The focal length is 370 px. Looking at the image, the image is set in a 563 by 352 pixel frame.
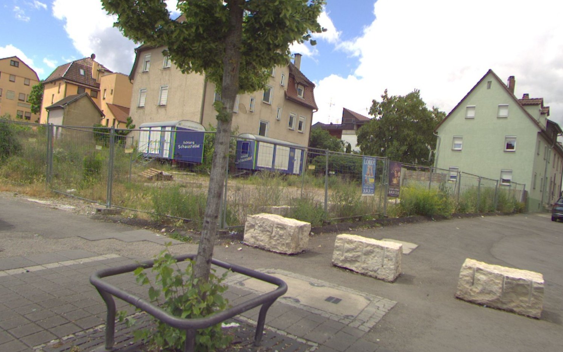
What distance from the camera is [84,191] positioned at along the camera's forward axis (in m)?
11.1

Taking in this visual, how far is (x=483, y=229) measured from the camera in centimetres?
1372

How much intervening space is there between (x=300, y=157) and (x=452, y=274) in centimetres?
2379

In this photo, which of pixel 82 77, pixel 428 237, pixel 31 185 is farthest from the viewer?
pixel 82 77

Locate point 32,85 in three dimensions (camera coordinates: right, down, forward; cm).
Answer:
(-4753, -1665, 7230)

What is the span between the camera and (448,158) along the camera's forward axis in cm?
3188

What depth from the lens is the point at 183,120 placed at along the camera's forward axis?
93.0 feet

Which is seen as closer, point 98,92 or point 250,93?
point 250,93

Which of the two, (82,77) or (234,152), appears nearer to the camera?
(234,152)

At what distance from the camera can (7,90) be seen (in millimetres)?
69501

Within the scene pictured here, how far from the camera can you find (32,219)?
751 centimetres

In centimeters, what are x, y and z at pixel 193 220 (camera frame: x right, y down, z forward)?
(-176, 87, 751)

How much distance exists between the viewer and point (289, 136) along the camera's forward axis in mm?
34644

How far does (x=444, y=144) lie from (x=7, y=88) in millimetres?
75014

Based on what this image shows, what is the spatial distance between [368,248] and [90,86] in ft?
211

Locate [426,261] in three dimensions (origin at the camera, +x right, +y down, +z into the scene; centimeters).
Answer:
(283, 160, 720)

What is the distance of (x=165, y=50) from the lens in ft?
10.1

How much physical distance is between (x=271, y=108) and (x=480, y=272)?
28.5 meters

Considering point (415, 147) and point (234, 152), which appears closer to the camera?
point (234, 152)

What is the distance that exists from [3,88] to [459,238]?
82.5 m

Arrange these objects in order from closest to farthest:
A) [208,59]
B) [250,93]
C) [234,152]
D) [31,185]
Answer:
1. [234,152]
2. [208,59]
3. [250,93]
4. [31,185]

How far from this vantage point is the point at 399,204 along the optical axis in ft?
43.7

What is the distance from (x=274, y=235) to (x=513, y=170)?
2822cm
